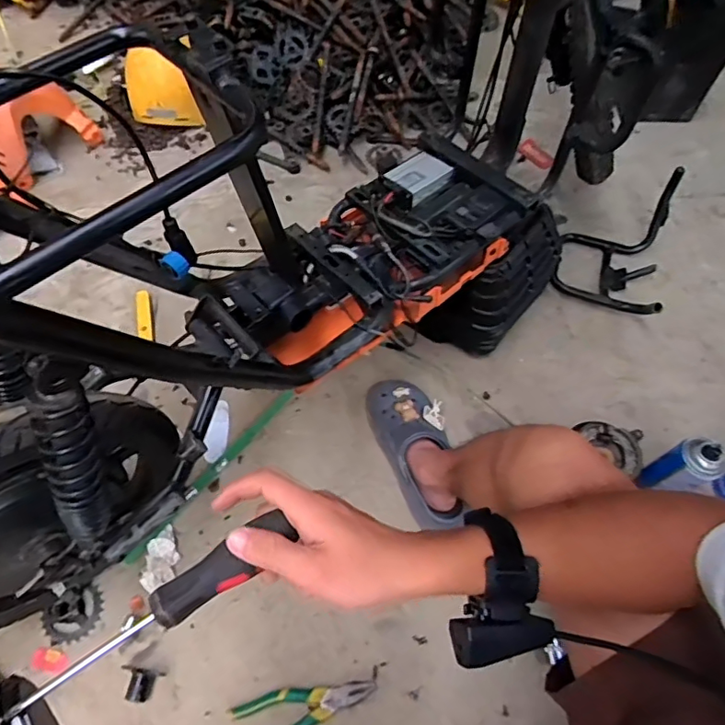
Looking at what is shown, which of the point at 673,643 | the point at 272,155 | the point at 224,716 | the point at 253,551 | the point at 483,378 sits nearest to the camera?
the point at 253,551

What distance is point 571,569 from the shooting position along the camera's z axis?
1.207 ft

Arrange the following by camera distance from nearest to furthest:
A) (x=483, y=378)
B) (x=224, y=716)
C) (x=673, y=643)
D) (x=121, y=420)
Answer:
1. (x=673, y=643)
2. (x=121, y=420)
3. (x=224, y=716)
4. (x=483, y=378)

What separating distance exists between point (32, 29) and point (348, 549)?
188.1 cm

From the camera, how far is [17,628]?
0.792 meters

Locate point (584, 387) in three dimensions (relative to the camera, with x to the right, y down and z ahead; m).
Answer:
(0.429, 0.049, 1.032)

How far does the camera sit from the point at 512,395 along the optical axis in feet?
3.308

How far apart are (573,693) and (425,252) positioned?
1.811 feet

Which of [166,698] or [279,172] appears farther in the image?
[279,172]

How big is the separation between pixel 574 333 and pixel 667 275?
0.257m

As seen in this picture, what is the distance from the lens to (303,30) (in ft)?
4.378

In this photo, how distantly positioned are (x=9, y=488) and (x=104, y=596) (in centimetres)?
31.5

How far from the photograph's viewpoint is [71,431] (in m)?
0.454

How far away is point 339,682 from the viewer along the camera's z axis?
0.768 m

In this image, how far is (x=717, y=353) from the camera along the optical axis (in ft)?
3.474

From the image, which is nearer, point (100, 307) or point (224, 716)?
point (224, 716)

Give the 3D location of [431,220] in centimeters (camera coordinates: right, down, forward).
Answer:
(11.0, -22.7, 85.5)

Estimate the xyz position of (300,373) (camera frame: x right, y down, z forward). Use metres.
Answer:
(-0.076, 0.013, 0.657)

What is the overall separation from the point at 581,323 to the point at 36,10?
68.84 inches

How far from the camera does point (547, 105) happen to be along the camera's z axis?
1.302m

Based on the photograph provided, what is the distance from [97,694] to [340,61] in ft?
4.500

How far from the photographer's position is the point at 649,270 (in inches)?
44.80

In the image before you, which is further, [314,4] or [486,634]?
[314,4]
